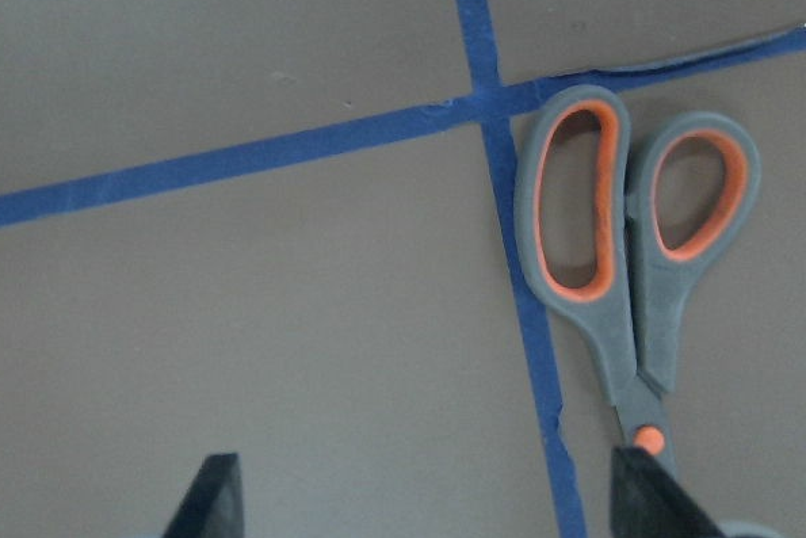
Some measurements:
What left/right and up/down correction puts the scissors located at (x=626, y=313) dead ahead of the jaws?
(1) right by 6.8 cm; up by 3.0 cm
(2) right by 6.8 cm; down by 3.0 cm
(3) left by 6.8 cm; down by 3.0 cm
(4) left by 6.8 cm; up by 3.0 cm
(1) right by 6.8 cm; up by 3.0 cm
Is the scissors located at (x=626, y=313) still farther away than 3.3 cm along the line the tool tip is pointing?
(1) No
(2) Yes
(2) Yes
